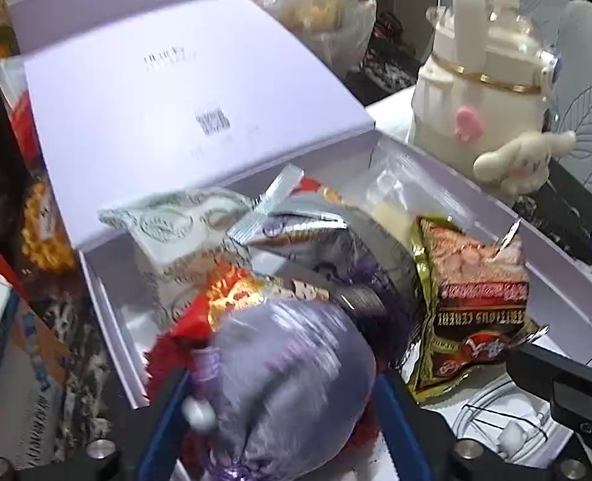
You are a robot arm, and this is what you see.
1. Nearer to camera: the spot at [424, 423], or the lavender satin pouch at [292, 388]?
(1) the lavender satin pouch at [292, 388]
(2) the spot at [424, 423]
2
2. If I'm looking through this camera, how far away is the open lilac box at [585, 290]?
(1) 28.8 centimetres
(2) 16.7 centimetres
2
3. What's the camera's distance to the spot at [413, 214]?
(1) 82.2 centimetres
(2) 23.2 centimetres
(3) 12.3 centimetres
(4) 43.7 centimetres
2
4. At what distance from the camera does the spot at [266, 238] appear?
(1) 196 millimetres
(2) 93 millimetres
1
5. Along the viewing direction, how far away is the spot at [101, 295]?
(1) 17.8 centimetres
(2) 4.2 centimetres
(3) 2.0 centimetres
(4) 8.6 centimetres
1
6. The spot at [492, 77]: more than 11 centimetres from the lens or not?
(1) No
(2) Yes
2
